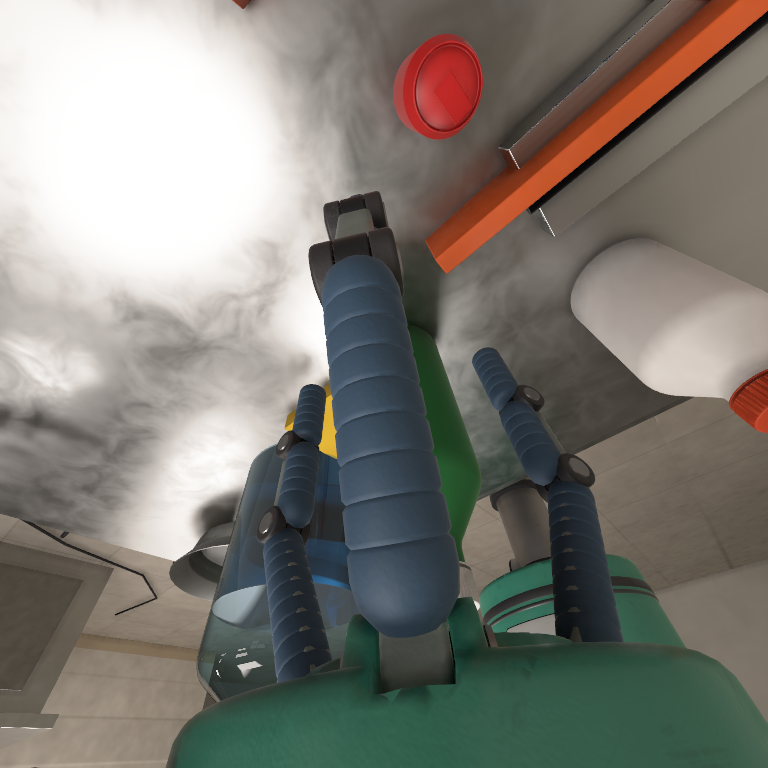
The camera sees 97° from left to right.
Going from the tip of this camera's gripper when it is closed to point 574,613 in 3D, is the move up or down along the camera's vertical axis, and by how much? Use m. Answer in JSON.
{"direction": "down", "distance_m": 0.084}

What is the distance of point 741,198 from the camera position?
0.356 metres

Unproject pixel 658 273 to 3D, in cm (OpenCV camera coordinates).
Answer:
(25.7, -10.3, 31.4)

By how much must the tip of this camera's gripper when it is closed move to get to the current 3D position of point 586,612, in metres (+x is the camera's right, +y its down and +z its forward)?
(0.051, 0.083, -0.086)

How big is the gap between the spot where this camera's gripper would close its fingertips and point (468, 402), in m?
0.374

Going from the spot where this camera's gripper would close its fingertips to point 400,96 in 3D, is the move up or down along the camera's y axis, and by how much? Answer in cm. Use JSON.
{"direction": "up", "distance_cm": 17.5}

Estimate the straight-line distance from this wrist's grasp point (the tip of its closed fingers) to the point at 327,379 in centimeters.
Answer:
31.0

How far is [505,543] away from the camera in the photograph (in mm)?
2820

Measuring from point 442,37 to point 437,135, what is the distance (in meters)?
0.047

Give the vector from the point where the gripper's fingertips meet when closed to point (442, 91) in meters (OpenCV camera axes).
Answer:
(0.034, -0.158, 0.034)

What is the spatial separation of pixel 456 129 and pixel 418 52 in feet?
0.153

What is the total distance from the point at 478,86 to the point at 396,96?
73mm

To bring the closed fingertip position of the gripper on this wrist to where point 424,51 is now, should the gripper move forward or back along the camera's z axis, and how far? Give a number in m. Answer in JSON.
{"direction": "forward", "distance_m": 0.026}

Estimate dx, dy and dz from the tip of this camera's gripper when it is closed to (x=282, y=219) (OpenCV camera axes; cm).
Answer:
(-10.4, -14.2, 16.3)

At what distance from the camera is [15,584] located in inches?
86.08

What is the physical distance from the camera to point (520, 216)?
352 mm

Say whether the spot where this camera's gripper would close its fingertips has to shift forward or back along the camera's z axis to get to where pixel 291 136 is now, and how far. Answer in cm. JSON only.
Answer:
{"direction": "forward", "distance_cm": 12.1}

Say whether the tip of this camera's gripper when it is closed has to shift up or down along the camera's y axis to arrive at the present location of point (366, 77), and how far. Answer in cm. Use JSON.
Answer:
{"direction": "up", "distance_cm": 22.7}

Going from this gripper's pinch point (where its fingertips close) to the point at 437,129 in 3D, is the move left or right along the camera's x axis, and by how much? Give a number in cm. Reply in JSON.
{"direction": "right", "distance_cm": 3.3}

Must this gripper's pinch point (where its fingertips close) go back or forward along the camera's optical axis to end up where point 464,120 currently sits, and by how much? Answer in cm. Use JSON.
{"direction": "forward", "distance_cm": 4.5}
